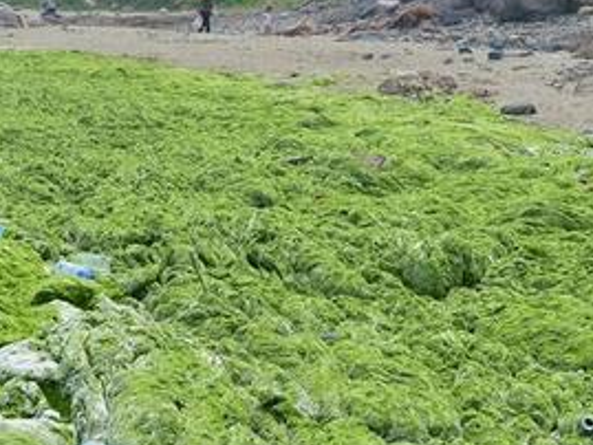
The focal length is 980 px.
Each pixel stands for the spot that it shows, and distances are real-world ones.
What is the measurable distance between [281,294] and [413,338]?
83 cm

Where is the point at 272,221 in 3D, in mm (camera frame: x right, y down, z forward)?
(-159, -3, 6374)

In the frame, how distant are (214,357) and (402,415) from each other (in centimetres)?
96

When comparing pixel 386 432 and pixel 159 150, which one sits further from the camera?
pixel 159 150

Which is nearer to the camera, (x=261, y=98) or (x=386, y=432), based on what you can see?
(x=386, y=432)

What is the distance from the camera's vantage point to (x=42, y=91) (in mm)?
11844

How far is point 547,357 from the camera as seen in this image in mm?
4517

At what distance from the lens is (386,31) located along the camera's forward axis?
24260 millimetres

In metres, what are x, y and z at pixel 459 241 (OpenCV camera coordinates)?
(0.97, 0.12, 5.84)

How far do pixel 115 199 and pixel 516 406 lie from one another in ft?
12.1

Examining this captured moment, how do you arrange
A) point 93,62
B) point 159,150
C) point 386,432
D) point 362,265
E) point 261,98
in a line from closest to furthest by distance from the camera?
point 386,432 → point 362,265 → point 159,150 → point 261,98 → point 93,62

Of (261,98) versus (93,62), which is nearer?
(261,98)

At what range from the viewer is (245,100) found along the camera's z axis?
443 inches

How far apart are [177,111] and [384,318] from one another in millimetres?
5959

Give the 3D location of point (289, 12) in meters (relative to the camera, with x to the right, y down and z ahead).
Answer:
(-0.23, -6.99, 33.37)

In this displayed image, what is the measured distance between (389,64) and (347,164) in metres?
9.52

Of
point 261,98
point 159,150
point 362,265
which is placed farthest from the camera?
point 261,98

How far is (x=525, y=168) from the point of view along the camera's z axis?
7.73m

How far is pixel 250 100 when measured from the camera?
11225mm

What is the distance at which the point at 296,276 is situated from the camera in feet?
18.2

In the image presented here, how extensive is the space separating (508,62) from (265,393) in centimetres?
1360

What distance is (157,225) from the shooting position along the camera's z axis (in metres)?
6.17

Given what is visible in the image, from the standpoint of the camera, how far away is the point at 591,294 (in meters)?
5.27
